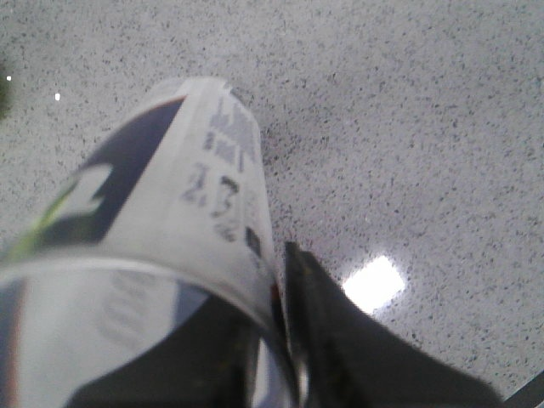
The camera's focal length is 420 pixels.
The picture puts the surface at 293,210 at a depth of 0.277 meters.
The surface at 404,75 has a depth from the camera of 0.291 meters.
Of the surface at 330,191 and the surface at 478,385, the one farther from the camera is the surface at 330,191.
